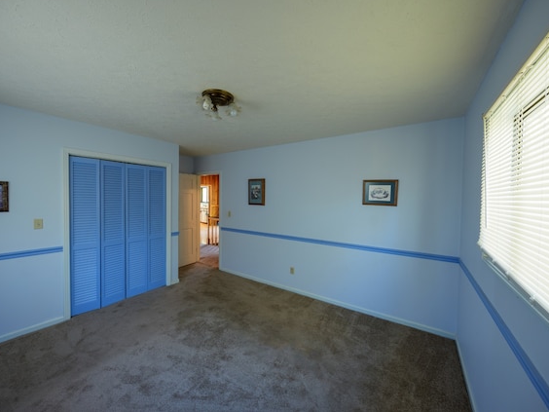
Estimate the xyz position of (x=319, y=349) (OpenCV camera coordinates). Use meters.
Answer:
(0.46, 1.45, 2.27)

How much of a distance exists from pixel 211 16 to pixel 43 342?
10.8 feet

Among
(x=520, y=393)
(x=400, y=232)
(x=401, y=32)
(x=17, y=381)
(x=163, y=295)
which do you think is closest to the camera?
(x=520, y=393)

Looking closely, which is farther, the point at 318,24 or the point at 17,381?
the point at 17,381

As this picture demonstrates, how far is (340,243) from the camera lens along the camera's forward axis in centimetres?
318

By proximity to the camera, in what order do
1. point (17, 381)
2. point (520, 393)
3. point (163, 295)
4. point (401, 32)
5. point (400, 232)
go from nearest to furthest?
1. point (520, 393)
2. point (401, 32)
3. point (17, 381)
4. point (400, 232)
5. point (163, 295)

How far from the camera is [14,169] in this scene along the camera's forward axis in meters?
2.31

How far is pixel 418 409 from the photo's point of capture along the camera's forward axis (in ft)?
5.38

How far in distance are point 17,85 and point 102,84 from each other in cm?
74

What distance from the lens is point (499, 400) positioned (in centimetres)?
116

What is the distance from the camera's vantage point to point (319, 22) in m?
1.13

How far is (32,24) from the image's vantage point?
3.84ft

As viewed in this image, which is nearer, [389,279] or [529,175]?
[529,175]

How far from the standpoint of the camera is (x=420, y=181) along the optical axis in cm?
261

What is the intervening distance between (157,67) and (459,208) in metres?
3.10

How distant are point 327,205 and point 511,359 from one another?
93.9 inches

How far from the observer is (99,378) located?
1.85m

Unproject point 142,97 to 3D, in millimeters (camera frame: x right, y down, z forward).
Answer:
(-1185, -972, 2005)

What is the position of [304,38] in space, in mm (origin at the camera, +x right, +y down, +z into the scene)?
(166, -929, 1239)

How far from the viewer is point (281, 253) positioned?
3779 millimetres

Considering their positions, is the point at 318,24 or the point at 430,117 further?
the point at 430,117

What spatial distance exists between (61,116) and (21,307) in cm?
212

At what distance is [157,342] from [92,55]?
2.53 m
